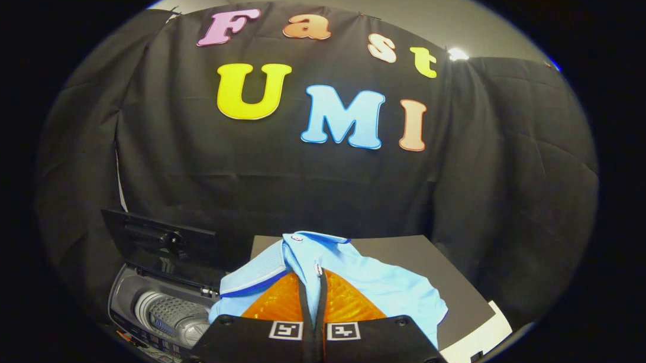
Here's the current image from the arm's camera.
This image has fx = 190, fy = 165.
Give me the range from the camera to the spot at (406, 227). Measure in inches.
40.4 in
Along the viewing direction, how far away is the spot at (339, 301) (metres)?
0.083 m
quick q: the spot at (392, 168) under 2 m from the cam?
yes
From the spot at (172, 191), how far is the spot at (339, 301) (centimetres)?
88.9 cm
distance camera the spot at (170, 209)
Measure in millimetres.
674 mm
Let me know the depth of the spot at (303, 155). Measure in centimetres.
81.0 cm
